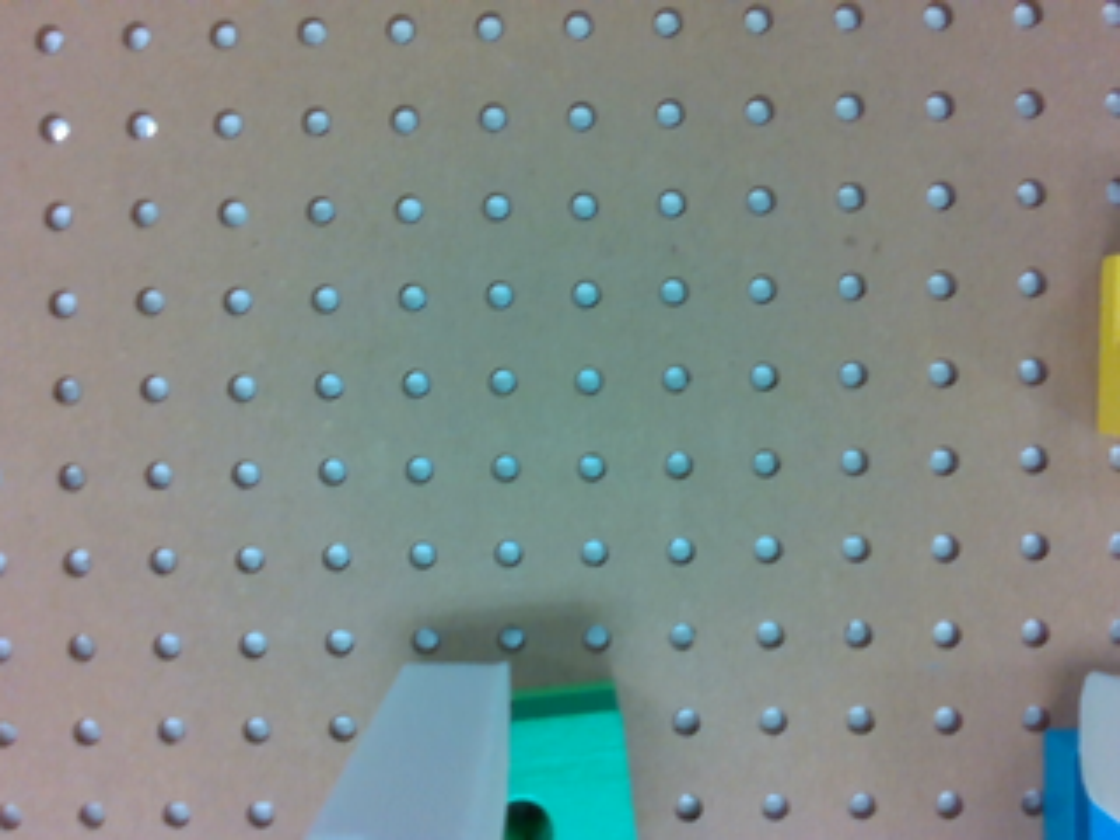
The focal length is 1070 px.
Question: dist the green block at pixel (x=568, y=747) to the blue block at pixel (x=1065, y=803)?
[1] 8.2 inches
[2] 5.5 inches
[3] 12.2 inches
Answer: 2

